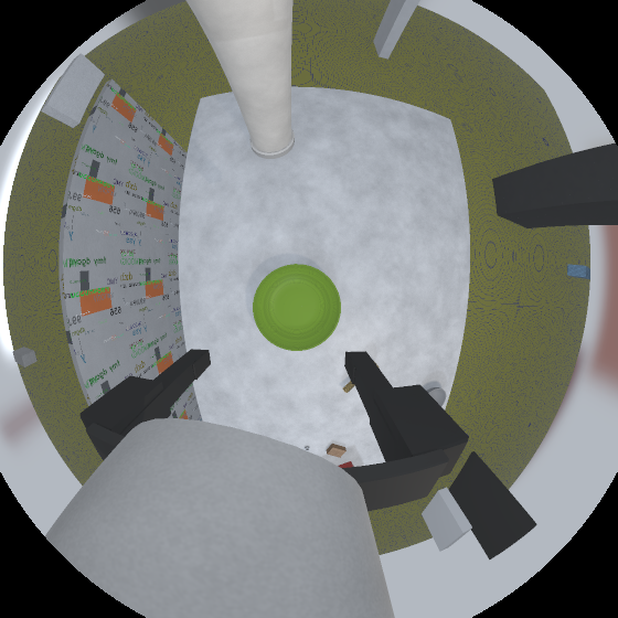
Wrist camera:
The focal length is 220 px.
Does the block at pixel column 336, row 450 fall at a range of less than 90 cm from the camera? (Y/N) Y.
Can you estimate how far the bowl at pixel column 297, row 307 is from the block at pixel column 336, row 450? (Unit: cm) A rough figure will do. ~38 cm
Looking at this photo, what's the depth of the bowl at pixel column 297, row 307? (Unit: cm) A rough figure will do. Estimated at 41 cm.
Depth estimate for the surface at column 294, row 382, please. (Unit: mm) The depth is 443 mm.
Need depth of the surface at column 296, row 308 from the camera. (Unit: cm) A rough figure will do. 41 cm from the camera.
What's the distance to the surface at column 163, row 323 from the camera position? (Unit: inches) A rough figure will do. Close to 22 in.
